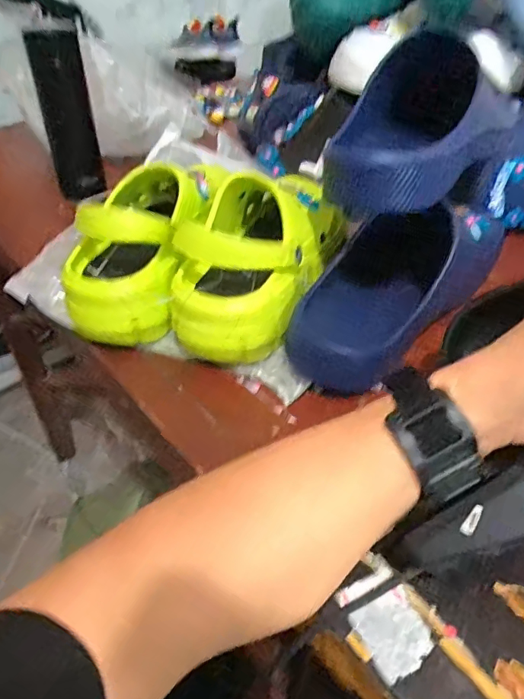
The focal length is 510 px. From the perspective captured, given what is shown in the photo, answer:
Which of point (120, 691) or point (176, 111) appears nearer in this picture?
point (120, 691)

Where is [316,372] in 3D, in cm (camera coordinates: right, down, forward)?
(4.5, 1.9, 41.7)

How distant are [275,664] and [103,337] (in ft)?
1.301

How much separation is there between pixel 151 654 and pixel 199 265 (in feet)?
0.968

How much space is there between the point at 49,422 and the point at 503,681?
127.0 cm

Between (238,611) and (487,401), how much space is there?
6.62 inches

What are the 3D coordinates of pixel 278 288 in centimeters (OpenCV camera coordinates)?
(1.3, -5.0, 41.3)

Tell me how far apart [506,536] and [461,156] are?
0.995ft

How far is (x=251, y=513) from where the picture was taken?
26.0cm

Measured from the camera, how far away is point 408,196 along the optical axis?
405 millimetres

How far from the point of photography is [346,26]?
0.665 meters

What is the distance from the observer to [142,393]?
16.56 inches

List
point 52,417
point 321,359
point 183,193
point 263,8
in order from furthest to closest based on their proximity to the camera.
point 263,8
point 52,417
point 183,193
point 321,359

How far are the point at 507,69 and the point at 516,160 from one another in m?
0.152

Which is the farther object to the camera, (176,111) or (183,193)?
(176,111)

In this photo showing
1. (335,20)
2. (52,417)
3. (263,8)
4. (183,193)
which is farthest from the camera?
(263,8)

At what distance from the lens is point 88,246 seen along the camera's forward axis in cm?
46.0

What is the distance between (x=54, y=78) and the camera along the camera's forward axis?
0.636 metres

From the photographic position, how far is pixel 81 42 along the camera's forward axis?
0.668m

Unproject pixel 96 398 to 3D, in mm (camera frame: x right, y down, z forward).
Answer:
(-453, 134, 1392)

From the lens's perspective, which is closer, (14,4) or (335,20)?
(335,20)

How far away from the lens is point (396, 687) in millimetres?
251

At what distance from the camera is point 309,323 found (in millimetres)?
421
